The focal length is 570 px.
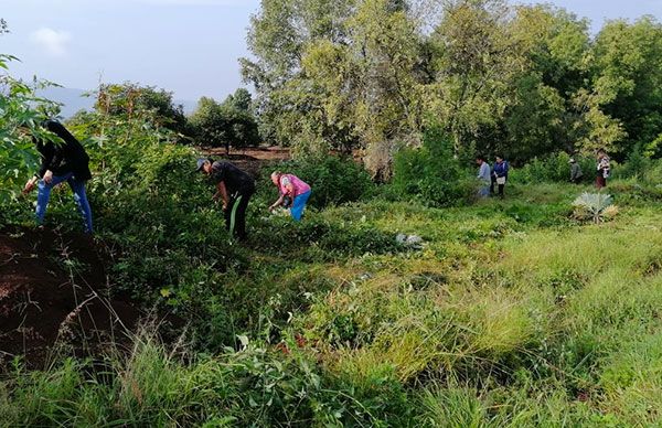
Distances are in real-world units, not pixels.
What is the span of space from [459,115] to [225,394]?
634 inches

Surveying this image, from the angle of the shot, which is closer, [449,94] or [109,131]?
[109,131]

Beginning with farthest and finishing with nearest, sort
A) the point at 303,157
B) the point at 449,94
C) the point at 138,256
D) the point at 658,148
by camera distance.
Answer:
the point at 658,148 → the point at 449,94 → the point at 303,157 → the point at 138,256

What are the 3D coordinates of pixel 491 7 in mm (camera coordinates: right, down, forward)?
(4914, -6333, 17562)

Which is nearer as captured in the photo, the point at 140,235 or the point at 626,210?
the point at 140,235

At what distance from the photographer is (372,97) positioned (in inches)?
757

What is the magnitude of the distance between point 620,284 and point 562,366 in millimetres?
2059

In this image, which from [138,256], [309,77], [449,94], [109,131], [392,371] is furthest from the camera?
[309,77]

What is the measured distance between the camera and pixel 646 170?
67.4 feet

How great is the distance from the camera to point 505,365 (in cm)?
423

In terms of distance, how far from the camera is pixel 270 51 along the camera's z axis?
26734 millimetres

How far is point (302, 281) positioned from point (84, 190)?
8.11 feet

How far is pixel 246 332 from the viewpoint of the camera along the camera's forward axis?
4.37 metres

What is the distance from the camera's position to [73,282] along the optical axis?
454 centimetres

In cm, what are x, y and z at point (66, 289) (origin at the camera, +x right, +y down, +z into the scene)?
(-210, 60, 455)

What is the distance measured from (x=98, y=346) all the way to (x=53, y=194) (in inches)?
124

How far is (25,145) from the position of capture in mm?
4383

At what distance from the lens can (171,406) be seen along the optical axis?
10.5ft

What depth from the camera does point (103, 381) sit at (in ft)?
11.5

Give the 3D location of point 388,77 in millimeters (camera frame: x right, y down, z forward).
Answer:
(1899, -4468, 18812)

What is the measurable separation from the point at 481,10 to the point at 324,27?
9.29m

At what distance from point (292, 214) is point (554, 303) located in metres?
4.91

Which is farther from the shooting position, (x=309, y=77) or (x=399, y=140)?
(x=309, y=77)
